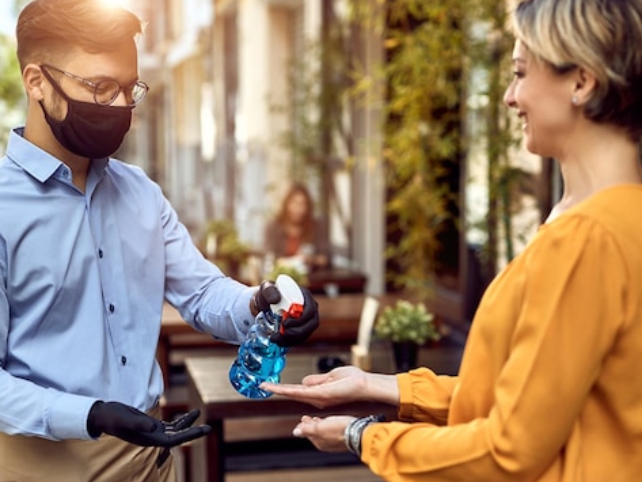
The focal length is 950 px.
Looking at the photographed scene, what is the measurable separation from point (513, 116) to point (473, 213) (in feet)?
4.50

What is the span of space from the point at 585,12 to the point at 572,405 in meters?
0.48

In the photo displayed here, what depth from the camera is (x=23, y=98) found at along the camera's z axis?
1030 centimetres

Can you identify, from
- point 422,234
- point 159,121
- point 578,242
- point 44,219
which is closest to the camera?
point 578,242

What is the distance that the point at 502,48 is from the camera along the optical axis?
4375mm

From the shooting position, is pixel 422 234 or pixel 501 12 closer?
pixel 501 12

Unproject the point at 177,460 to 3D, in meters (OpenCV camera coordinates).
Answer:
(-0.71, 1.08, 4.64)

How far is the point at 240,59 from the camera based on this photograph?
1220 centimetres

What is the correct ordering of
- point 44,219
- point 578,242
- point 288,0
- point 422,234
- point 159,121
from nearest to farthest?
point 578,242
point 44,219
point 422,234
point 288,0
point 159,121

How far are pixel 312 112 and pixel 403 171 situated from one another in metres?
3.28

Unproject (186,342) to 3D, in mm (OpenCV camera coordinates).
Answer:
(-639, 484, 4492)

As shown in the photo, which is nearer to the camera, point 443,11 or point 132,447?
point 132,447

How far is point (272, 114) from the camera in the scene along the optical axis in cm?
1040

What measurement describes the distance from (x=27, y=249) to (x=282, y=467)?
2.00 m

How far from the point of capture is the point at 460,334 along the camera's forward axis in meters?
5.73

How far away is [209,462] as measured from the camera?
9.89 ft

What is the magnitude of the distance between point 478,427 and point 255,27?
10077mm

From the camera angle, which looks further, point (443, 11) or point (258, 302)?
point (443, 11)

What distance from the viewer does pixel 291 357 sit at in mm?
3383

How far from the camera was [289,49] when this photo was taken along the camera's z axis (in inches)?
417

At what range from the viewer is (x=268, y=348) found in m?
1.79

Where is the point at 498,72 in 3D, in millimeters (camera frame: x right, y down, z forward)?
(806, -764, 4339)

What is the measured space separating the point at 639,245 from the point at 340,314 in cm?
308
